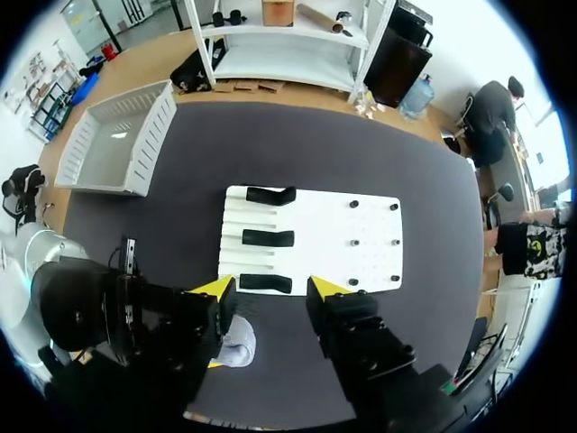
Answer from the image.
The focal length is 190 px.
camera-to-point <302, 306> distance (cm): 25.4
depth reading for point <380, 175> (cm): 30.8
point <172, 240> depth value (cm): 27.3
nearest to cam (point <419, 126>|point <354, 182>): point <354, 182>
greater camera distance (point <249, 152>, point <141, 82>): point <141, 82>
Euclidean distance point <172, 240> to point <141, 82> (cm): 228.5
